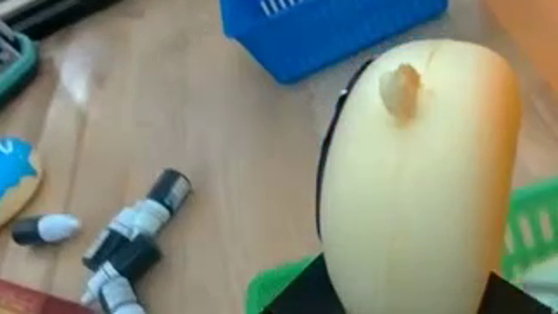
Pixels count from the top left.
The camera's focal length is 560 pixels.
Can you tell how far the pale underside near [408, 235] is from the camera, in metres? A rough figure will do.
0.07 m
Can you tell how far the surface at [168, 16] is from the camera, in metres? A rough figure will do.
0.55 m
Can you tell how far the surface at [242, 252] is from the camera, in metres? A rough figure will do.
0.30 m
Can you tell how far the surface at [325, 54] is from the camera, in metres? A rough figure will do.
0.37 m
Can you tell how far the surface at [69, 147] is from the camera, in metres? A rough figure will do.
0.46 m
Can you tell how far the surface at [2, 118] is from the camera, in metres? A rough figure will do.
0.55 m
